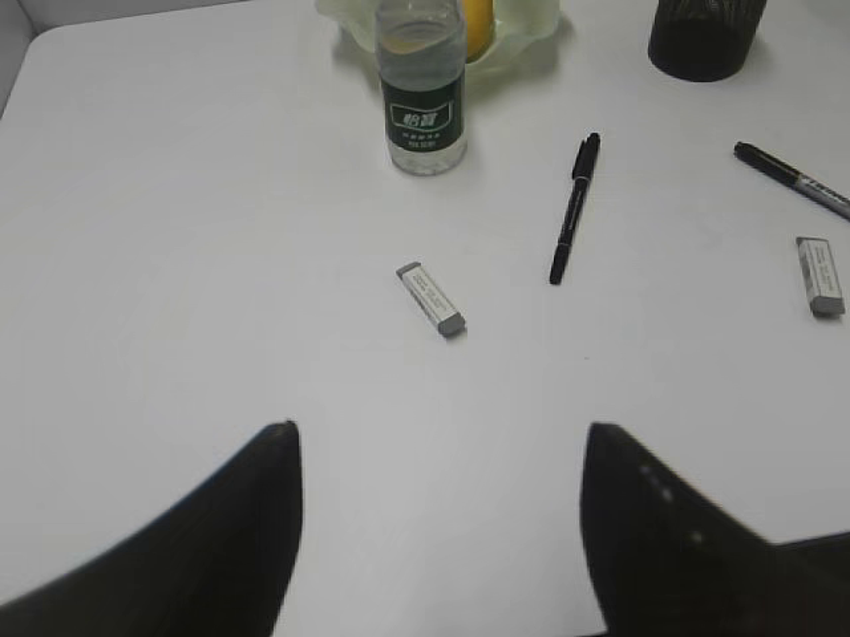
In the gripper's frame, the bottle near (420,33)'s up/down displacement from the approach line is 77 millimeters up.
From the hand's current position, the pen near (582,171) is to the right.
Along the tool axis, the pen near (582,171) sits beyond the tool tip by 367 millimeters.
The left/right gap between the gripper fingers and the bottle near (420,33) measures 8 millimeters to the left.
